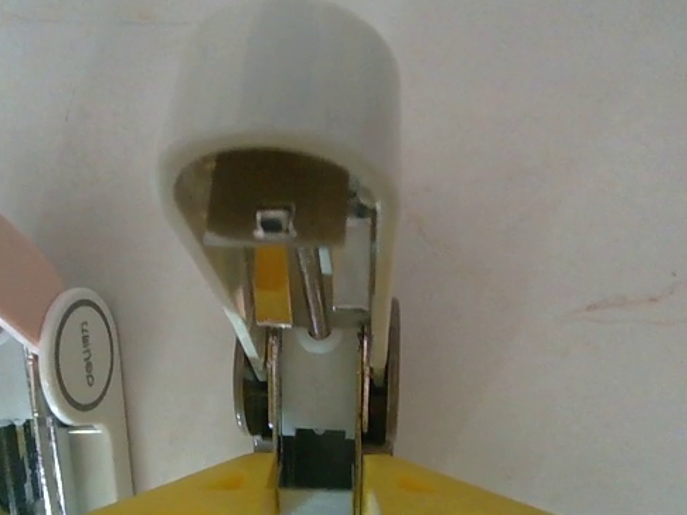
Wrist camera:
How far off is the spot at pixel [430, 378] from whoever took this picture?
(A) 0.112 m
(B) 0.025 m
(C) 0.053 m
(A) 0.112 m
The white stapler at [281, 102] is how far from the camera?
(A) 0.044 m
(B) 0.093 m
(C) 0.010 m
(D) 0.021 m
(A) 0.044 m
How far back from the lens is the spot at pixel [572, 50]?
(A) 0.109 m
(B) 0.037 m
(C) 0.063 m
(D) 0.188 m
(A) 0.109 m
